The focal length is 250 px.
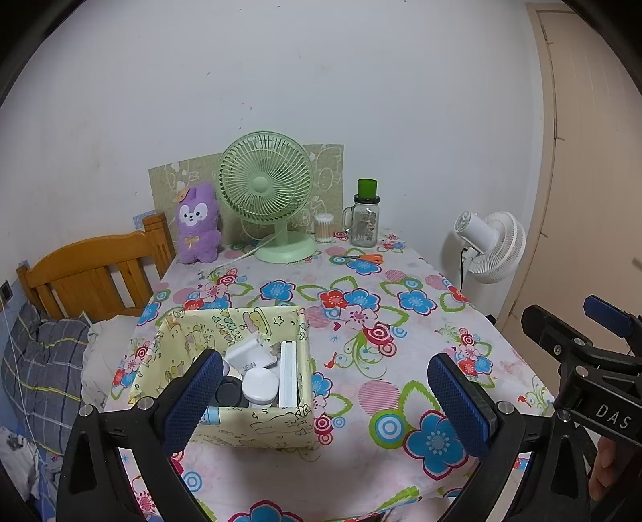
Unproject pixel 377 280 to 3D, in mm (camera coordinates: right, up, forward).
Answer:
(121, 1, 543)

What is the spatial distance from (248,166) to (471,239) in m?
0.738

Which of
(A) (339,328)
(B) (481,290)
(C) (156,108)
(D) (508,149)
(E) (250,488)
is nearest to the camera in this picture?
(E) (250,488)

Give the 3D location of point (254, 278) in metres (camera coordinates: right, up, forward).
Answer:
(-0.159, 0.006, 0.560)

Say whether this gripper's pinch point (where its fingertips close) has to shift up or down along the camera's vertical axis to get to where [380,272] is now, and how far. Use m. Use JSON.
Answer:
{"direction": "up", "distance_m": 0.055}

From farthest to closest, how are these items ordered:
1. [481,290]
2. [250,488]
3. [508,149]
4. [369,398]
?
1. [481,290]
2. [508,149]
3. [369,398]
4. [250,488]

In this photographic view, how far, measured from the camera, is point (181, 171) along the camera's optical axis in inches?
22.99

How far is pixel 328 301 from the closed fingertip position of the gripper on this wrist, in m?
0.351

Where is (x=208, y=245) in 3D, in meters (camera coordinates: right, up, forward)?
(-0.310, 0.097, 0.614)

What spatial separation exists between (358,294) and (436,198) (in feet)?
1.878

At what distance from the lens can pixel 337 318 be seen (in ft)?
1.438

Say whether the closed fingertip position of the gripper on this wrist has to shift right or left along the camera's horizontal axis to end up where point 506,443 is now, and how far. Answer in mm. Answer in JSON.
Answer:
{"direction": "right", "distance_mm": 54}

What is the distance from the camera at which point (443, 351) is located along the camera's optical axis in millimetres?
355

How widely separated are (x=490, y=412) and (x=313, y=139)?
73.5cm

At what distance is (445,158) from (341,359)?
2.596ft

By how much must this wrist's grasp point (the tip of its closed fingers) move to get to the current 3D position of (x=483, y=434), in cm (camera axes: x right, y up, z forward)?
(5.2, -1.5, -7.5)

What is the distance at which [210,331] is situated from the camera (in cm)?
31.5

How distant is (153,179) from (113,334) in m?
0.460

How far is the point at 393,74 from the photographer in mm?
548

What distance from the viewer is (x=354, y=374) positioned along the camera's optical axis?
335 mm

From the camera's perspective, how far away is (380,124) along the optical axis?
639mm

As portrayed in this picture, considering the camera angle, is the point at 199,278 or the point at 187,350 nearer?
the point at 187,350

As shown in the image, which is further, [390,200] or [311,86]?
[390,200]

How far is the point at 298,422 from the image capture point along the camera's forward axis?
19.7 centimetres

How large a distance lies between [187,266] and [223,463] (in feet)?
1.800

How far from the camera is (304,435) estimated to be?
21.5 centimetres

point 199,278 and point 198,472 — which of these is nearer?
point 198,472
